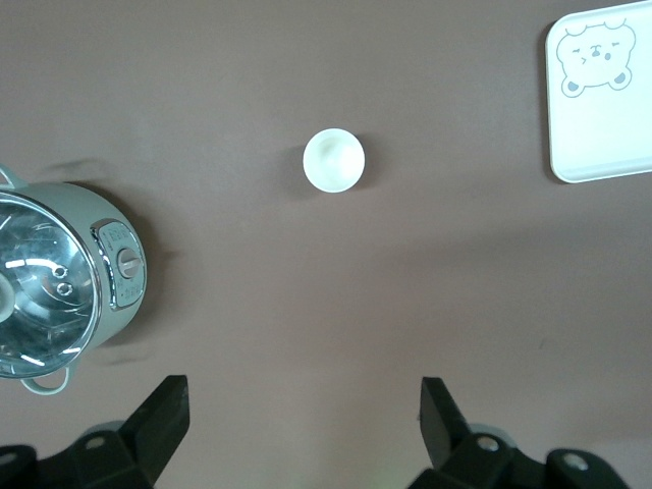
> What's the range from the camera to the point at x=193, y=323 (centimeters)? Digits only.
62.4
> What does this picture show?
Two black gripper fingers reach in from the bottom edge toward a small white round cup, with a pale electric cooker with a clear lid on the left and a white tray with a bear drawing at the top right.
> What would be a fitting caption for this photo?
A robot's view of a cooker, a small white cup and a bear-print tray.
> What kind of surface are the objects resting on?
They are on a plain, smooth, grayish-brown surface.
